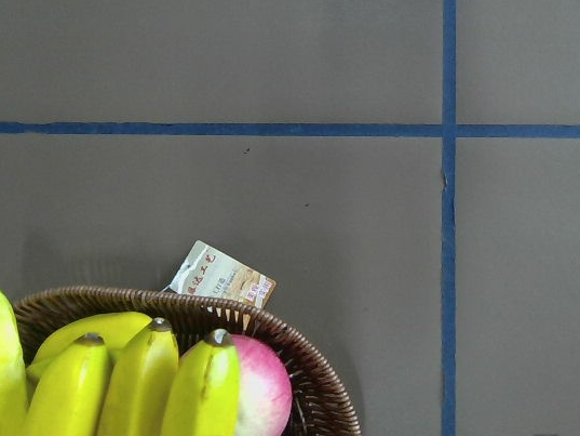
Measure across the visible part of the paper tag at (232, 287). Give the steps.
Physical span ~ 7.1 cm
Edges: (183, 263), (264, 304)
Span in pixels = sqrt((264 - 183)**2 + (304 - 263)**2) = 91 px
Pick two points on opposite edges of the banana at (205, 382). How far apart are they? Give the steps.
Physical span ~ 3.6 cm
Edges: (174, 380), (239, 386)
Span in pixels = sqrt((239 - 174)**2 + (386 - 380)**2) = 65 px
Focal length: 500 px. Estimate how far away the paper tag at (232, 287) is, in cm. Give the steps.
Distance from the camera = focal length * physical span / span in pixels = 500 * 7.1 / 91 = 39.0 cm
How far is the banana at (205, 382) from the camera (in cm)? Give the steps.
Distance from the camera = focal length * physical span / span in pixels = 500 * 3.6 / 65 = 27.7 cm
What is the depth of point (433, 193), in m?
0.39
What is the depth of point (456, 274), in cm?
37.9
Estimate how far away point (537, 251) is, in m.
0.38
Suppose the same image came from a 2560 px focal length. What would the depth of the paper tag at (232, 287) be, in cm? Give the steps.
Distance from the camera = focal length * physical span / span in pixels = 2560 * 7.1 / 91 = 199.7 cm
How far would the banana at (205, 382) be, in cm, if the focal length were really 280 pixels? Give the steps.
Distance from the camera = focal length * physical span / span in pixels = 280 * 3.6 / 65 = 15.5 cm
